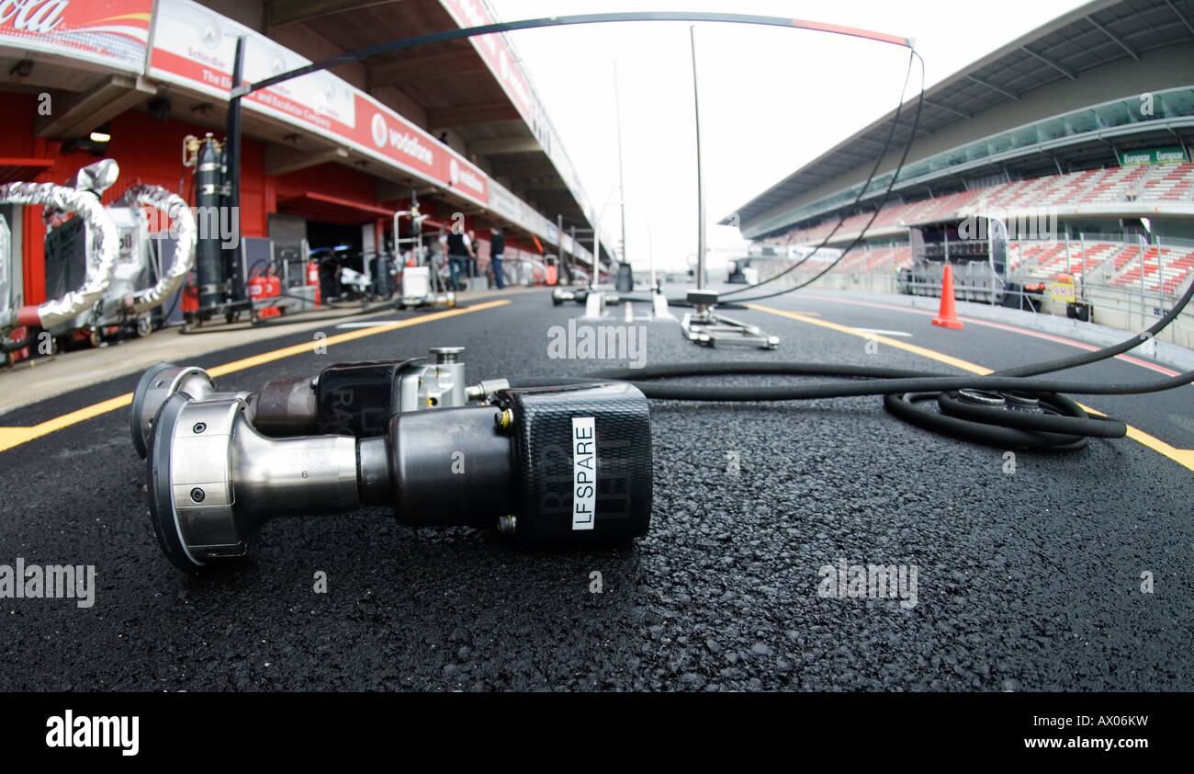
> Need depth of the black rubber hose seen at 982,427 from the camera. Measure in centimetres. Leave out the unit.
100.1
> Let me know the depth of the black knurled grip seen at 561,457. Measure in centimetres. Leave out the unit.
61.1
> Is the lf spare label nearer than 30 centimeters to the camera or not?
no
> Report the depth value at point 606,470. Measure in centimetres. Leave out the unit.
62.8
